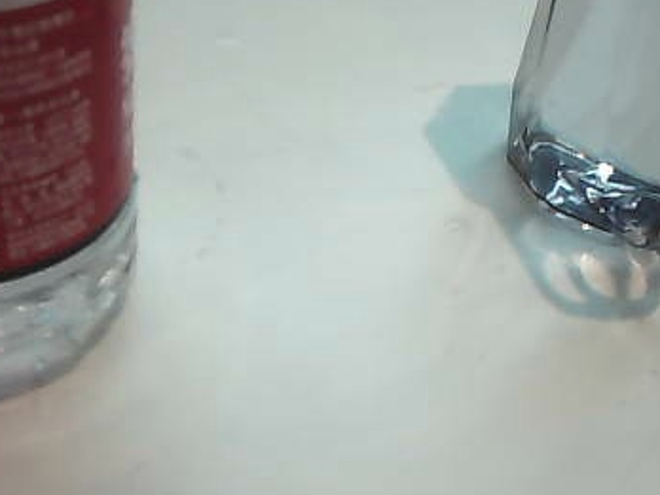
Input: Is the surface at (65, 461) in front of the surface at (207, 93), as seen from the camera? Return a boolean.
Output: true
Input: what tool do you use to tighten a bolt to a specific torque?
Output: a torque wrench
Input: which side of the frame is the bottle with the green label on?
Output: It's on the left, but its label is red, not green.
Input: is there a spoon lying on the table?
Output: No, there's no spoon on the table.
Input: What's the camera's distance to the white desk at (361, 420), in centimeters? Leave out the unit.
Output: 19.6
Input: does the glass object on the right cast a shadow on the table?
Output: yes, it does
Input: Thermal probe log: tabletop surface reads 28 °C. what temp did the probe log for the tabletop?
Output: 28 °C
